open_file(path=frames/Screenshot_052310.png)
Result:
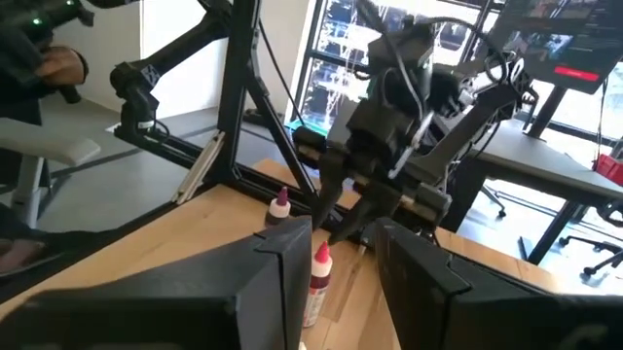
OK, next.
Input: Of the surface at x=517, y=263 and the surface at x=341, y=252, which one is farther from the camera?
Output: the surface at x=517, y=263
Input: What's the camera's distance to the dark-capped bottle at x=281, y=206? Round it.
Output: 43 cm
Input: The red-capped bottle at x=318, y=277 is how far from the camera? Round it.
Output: 35 cm
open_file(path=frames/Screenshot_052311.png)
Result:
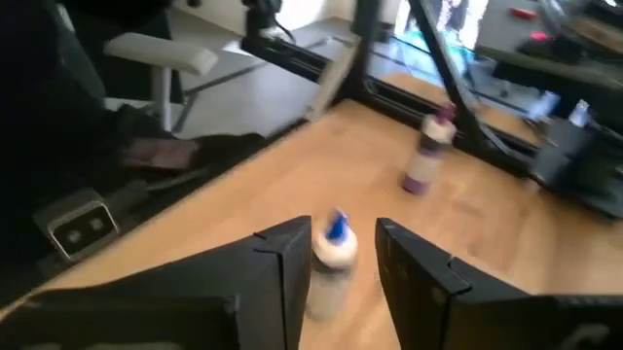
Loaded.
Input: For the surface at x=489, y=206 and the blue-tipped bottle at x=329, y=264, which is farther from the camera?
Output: the surface at x=489, y=206
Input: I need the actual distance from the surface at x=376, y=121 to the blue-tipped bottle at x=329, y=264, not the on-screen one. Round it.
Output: 34 cm
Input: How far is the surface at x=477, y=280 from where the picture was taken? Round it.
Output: 6 cm
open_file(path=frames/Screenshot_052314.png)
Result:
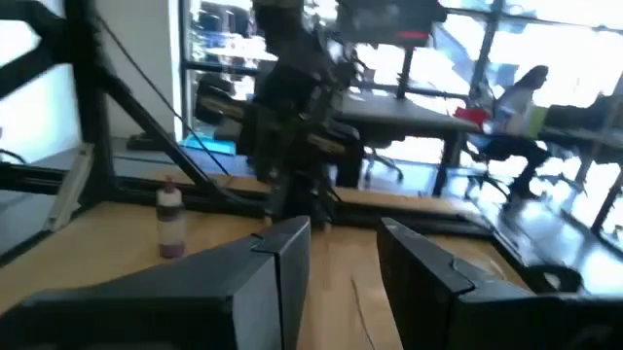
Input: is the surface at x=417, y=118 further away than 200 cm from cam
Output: no
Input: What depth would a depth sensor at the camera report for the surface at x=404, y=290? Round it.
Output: 8 cm
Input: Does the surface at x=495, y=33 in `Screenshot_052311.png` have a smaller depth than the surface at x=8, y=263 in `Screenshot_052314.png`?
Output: no
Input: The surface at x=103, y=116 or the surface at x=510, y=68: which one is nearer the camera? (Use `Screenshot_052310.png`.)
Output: the surface at x=510, y=68
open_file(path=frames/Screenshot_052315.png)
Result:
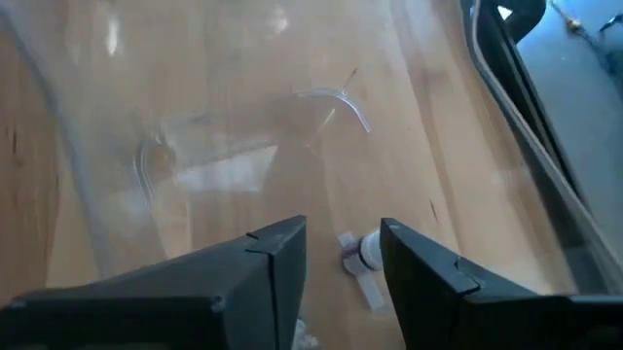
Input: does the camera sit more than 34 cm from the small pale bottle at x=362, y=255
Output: no
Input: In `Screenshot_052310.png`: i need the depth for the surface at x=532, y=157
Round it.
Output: 86 cm
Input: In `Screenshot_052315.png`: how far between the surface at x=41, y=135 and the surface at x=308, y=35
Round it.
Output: 17 cm
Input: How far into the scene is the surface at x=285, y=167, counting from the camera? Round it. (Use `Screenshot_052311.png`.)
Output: 40 cm
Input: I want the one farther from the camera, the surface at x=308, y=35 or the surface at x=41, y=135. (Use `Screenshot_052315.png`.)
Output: the surface at x=308, y=35
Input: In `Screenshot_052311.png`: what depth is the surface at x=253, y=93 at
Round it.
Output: 216 cm
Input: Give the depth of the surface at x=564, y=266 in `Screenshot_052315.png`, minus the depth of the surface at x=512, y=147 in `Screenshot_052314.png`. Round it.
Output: -241 cm
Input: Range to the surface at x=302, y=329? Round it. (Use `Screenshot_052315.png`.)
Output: 15 cm
